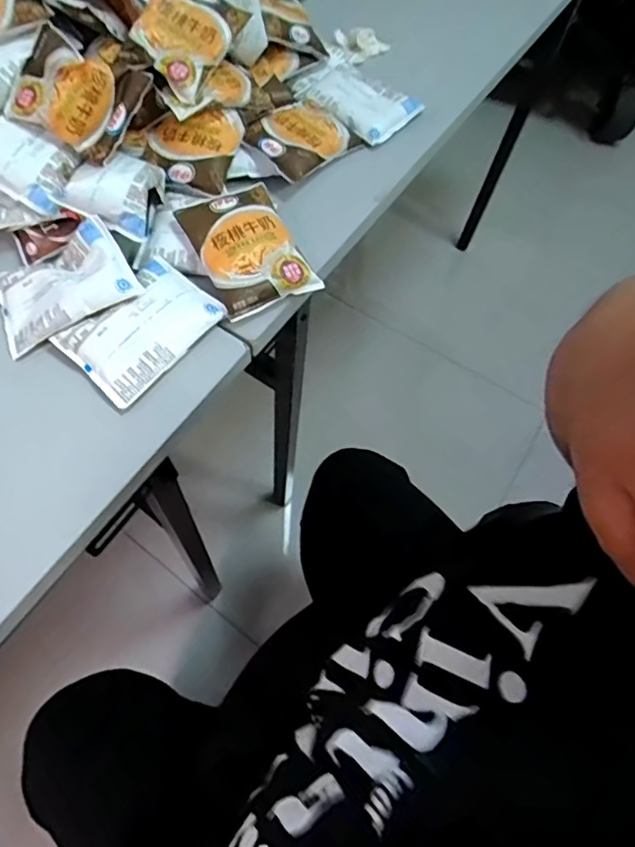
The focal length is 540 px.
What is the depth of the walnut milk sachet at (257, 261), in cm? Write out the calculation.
Endpoints: (217, 196), (274, 302)
True span ≈ 11.5 cm
Apparent span = √((274 − 217)² + (302 − 196)²) = 120 px
Depth = focal length × true span ÷ apparent span = 540 × 11.5 ÷ 120 = 51.8 cm
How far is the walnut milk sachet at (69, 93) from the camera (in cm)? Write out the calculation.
Endpoints: (26, 62), (134, 115)
True span ≈ 11.6 cm
Apparent span = √((134 − 26)² + (115 − 62)²) = 120 px
Depth = focal length × true span ÷ apparent span = 540 × 11.6 ÷ 120 = 52.2 cm
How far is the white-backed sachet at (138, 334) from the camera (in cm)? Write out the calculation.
Endpoints: (87, 377), (189, 279)
True span ≈ 12.6 cm
Apparent span = √((189 − 87)² + (377 − 279)²) = 141 px
Depth = focal length × true span ÷ apparent span = 540 × 12.6 ÷ 141 = 48.3 cm
